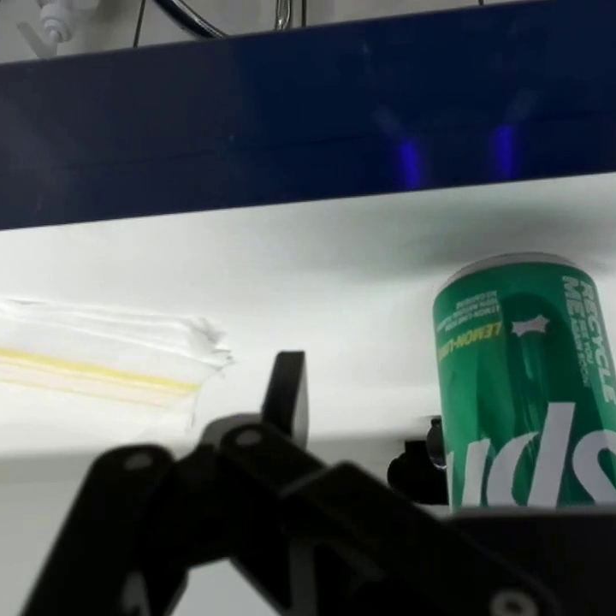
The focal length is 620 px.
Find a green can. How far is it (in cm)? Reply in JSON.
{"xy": [536, 429], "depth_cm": 17.7}
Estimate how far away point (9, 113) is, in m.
0.211
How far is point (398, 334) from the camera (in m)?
0.260
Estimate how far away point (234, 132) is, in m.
0.195
